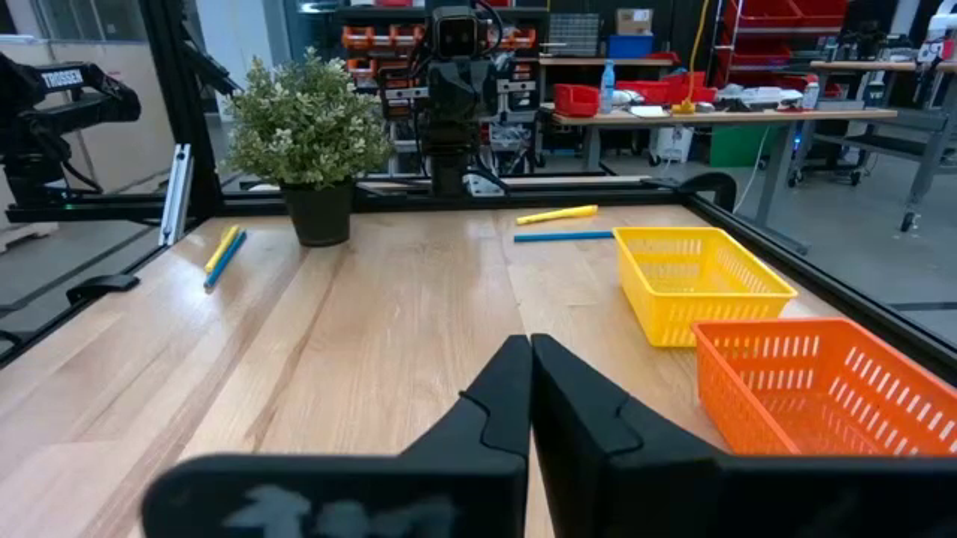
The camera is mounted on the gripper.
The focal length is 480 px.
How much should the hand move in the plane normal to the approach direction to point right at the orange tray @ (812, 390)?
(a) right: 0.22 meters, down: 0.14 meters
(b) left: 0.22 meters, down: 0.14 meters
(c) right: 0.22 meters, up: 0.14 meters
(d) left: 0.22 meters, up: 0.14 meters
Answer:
(a) right: 0.22 meters, down: 0.14 meters
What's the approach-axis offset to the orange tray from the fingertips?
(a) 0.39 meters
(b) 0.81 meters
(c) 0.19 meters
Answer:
(c) 0.19 meters
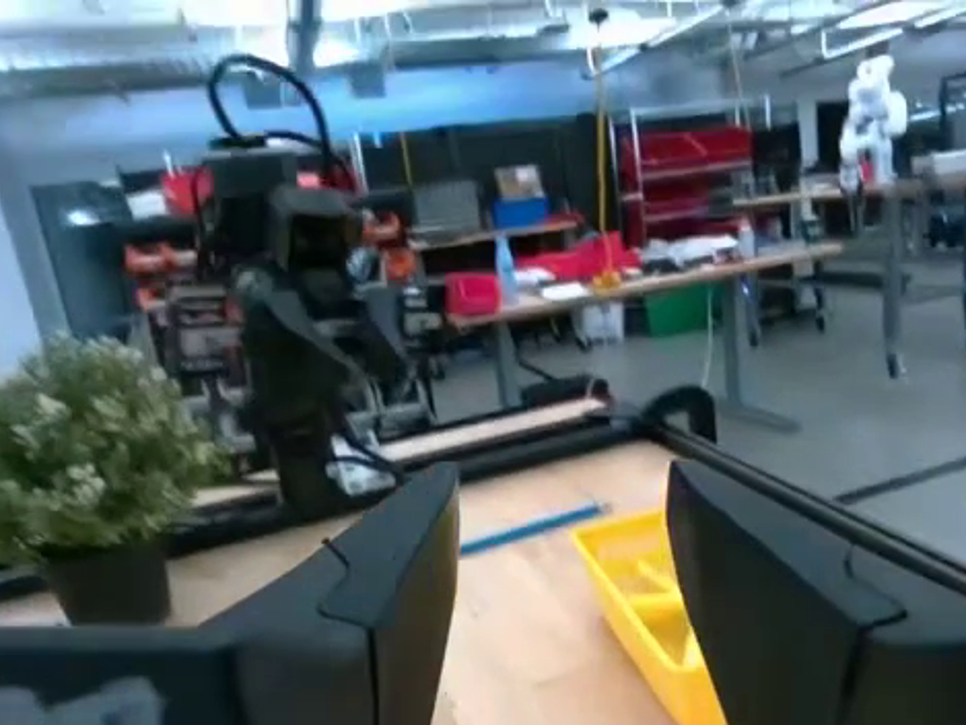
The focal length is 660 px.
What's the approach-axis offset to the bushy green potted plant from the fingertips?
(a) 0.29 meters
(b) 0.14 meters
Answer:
(a) 0.29 meters
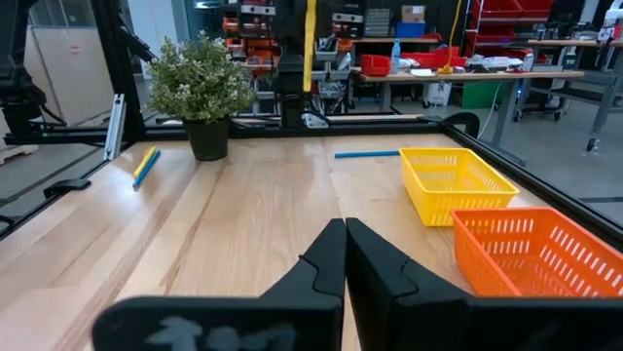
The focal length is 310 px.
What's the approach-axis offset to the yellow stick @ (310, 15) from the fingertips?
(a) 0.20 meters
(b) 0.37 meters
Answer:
(b) 0.37 meters
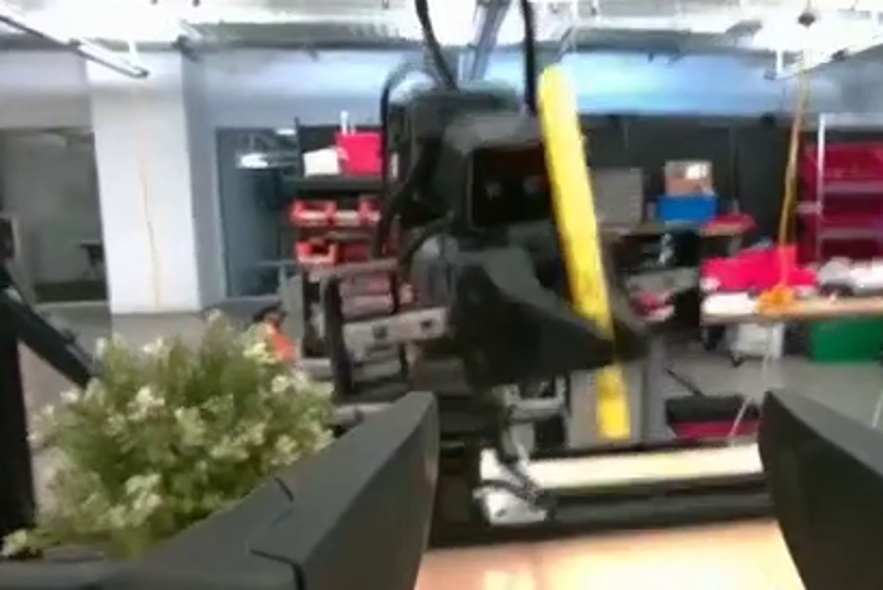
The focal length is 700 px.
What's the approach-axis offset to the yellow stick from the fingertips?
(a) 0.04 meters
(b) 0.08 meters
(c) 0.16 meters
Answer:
(c) 0.16 meters
